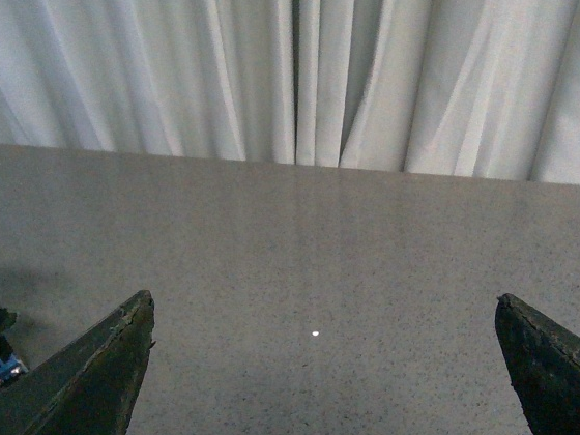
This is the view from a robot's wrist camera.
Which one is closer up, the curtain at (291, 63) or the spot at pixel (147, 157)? the curtain at (291, 63)
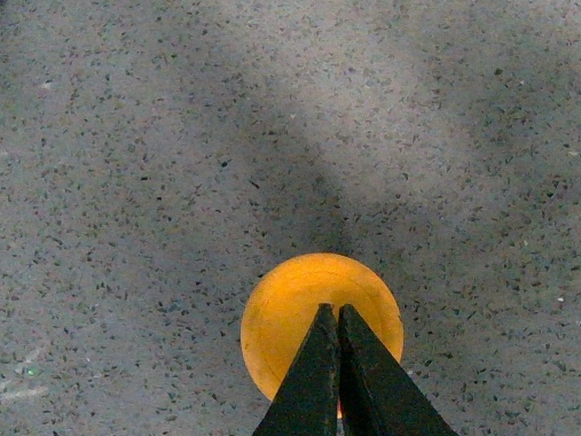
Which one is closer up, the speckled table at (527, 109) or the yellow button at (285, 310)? the yellow button
